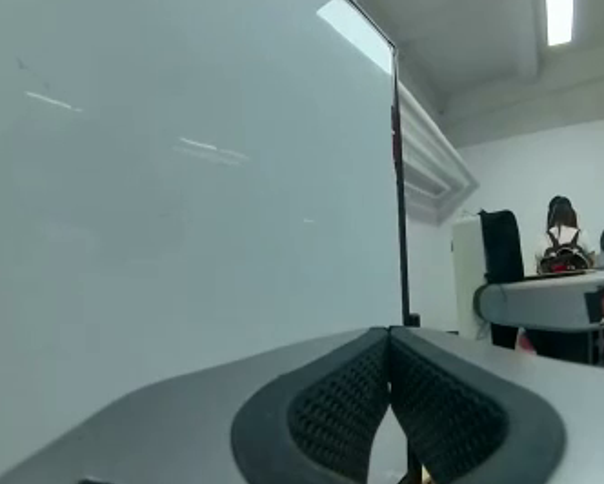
### Which of the spot at (x=179, y=24) and the spot at (x=422, y=208) is at the greater distance from the camera?
spot at (x=422, y=208)

### How far is the spot at (x=211, y=293) from where the picture was taken? Answer in mm.
253

### Depth reading at the spot at (x=588, y=26)? Answer in mm.
1310

### If I'm looking through this camera, how far away is the spot at (x=319, y=141)? Answer in mm.
355

### Calculate the distance from the spot at (x=588, y=26) to the spot at (x=179, y=24). Answer in mm.
3878

